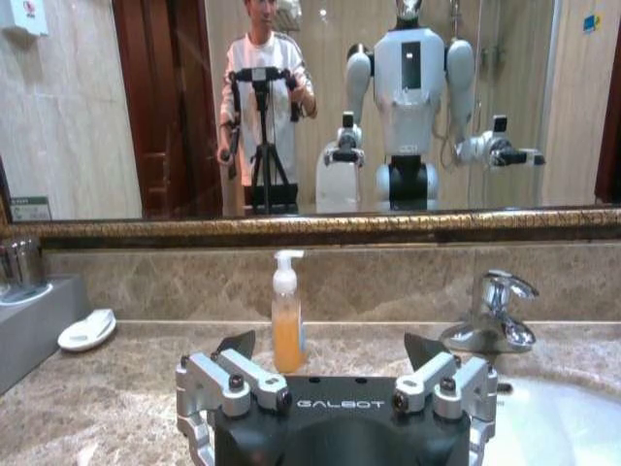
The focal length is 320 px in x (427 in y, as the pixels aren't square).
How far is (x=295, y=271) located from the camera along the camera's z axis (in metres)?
0.623

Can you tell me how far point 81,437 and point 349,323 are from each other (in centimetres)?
44.3

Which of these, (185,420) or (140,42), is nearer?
(185,420)

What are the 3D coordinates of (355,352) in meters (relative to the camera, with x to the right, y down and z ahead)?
(0.074, 0.154, 0.553)

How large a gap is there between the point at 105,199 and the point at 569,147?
2.365 metres

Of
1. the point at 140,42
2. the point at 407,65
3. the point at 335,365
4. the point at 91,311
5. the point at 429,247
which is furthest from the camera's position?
the point at 140,42

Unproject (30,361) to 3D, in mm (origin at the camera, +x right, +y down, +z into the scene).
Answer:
(-498, 166, 553)

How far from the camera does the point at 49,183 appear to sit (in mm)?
867

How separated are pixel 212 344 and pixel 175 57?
159.5cm

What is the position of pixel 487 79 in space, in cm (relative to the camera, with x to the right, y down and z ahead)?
(137.9, -93.0, 247.0)

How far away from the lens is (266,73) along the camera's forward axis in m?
1.476

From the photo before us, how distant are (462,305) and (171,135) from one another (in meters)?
1.744

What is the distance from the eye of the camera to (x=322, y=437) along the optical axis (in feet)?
0.356

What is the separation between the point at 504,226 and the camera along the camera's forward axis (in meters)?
0.567

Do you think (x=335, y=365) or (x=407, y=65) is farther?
(x=407, y=65)

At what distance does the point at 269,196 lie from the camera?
1.596 meters

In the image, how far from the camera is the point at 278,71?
1493 millimetres

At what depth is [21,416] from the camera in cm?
46.9

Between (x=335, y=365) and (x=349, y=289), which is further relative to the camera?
(x=349, y=289)

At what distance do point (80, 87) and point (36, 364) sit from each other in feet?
2.265

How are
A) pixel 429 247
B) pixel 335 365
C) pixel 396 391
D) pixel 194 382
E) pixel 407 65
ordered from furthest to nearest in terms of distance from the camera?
1. pixel 407 65
2. pixel 429 247
3. pixel 335 365
4. pixel 194 382
5. pixel 396 391

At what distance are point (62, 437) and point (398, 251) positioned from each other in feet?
1.850

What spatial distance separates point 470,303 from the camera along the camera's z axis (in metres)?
0.599
